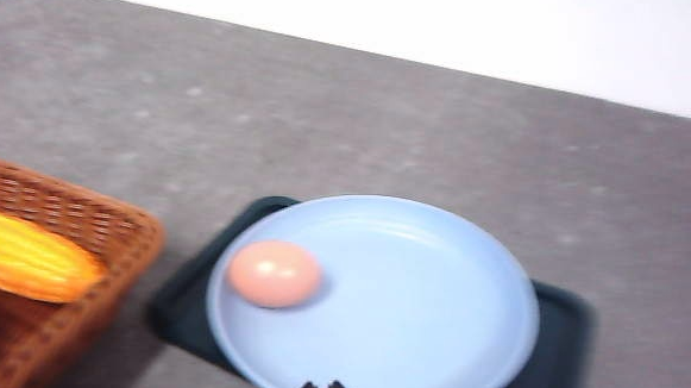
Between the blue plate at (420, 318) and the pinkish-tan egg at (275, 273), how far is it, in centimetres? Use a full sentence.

The estimated distance from the blue plate at (420, 318) to the pinkish-tan egg at (275, 273) is 10.0 centimetres.

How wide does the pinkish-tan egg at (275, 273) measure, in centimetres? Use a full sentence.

In reality, the pinkish-tan egg at (275, 273) is 5.9 centimetres wide.

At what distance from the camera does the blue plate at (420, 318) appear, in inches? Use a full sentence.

The blue plate at (420, 318) appears at a camera distance of 13.9 inches.

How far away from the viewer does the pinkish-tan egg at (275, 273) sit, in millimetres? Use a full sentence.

From the viewpoint of this photo, the pinkish-tan egg at (275, 273) is 331 millimetres away.

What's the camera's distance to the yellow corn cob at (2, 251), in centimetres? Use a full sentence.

The yellow corn cob at (2, 251) sits 32.2 centimetres from the camera.

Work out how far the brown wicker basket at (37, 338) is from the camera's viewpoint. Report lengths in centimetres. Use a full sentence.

Looking through the camera, the brown wicker basket at (37, 338) is about 26.3 centimetres away.

